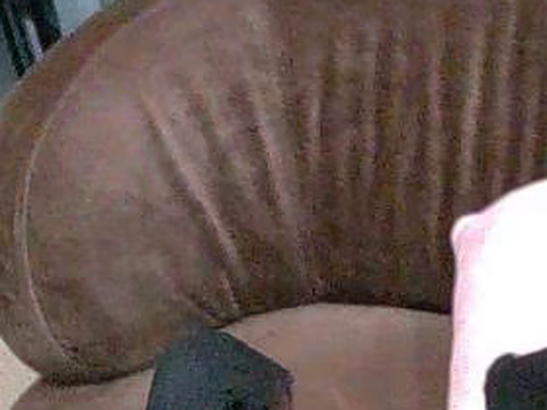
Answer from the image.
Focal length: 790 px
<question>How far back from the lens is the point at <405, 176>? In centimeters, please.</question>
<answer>78.9</answer>
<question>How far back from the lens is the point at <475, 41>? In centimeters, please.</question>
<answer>75.4</answer>
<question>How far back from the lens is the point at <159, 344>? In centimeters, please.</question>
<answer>80.9</answer>
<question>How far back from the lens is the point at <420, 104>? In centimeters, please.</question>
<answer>77.5</answer>
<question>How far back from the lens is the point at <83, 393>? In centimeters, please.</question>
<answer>78.6</answer>
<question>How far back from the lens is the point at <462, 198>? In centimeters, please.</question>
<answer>76.9</answer>
